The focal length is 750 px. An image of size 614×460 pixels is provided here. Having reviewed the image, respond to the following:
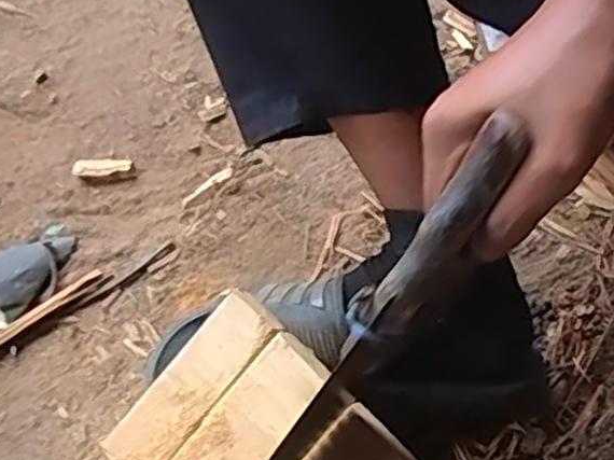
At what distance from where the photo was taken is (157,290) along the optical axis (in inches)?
24.50

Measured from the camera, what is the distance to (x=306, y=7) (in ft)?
1.419

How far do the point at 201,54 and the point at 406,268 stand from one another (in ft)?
1.399

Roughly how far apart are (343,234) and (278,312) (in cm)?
15.3

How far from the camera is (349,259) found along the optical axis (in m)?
0.604

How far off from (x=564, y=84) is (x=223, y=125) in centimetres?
42.2

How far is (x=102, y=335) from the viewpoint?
616 millimetres

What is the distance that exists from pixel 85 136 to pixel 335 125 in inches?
12.20

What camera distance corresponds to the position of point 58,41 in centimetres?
72.5

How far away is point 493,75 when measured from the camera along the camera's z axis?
0.983 feet

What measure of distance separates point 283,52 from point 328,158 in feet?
0.672

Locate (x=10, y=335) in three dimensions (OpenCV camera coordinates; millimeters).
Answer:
(-222, 85, 620)

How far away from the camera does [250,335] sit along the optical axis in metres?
0.443

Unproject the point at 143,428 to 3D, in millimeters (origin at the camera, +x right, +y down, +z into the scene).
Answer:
(-95, 119, 458)

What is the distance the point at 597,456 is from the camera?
0.498 metres

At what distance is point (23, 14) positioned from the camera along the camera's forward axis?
0.737 meters

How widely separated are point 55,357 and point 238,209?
181mm

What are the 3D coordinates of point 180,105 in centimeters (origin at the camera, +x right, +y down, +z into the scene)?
(-10.0, -10.2, 68.2)

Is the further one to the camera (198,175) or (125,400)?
(198,175)
